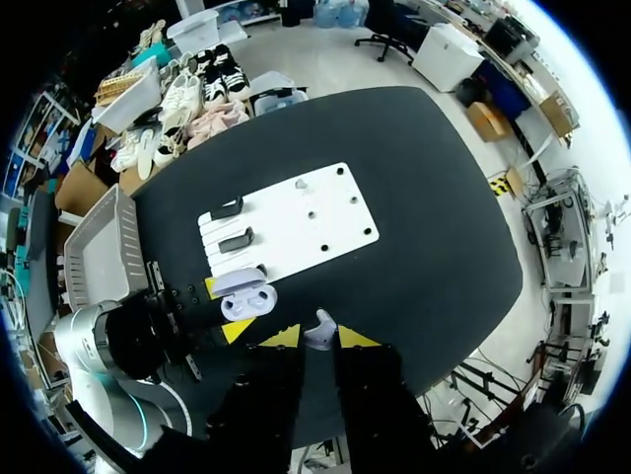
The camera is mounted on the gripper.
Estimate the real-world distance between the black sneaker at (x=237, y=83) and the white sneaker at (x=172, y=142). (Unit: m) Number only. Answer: 0.350
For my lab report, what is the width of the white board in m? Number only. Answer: 0.160
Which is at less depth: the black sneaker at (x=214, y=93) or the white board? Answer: white board
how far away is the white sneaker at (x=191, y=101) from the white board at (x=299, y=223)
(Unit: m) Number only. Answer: 0.793
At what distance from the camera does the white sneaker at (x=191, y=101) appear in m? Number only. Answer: 0.582
